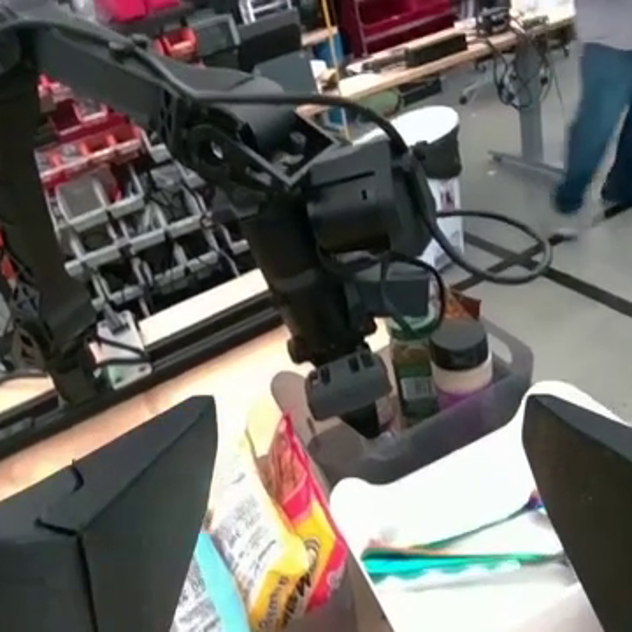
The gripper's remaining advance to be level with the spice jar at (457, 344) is 0.301 m.
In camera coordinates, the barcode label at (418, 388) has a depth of 0.495 m.
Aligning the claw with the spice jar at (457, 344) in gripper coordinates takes 0.098 m to the right and 0.113 m down.
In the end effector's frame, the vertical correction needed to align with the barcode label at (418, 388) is 0.175 m down.
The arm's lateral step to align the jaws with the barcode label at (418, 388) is 0.080 m to the right.
